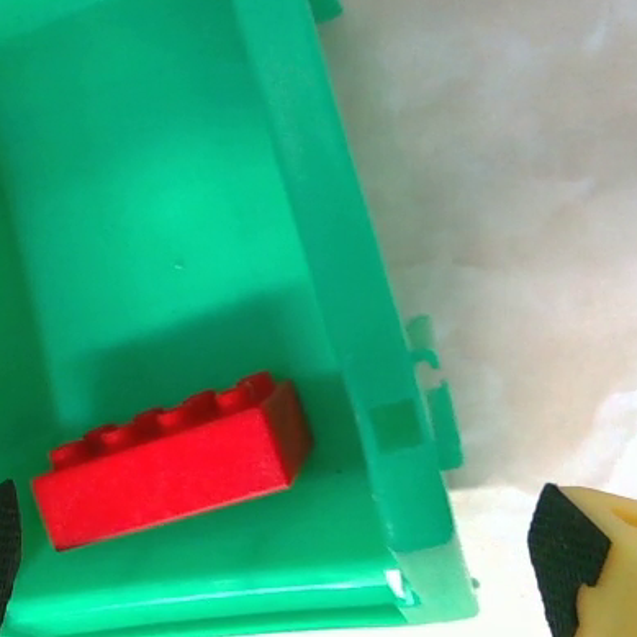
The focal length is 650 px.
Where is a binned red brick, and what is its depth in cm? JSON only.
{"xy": [172, 462], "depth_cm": 14.8}
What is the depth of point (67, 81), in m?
0.184
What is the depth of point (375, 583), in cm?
12.8
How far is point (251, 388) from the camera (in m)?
0.155
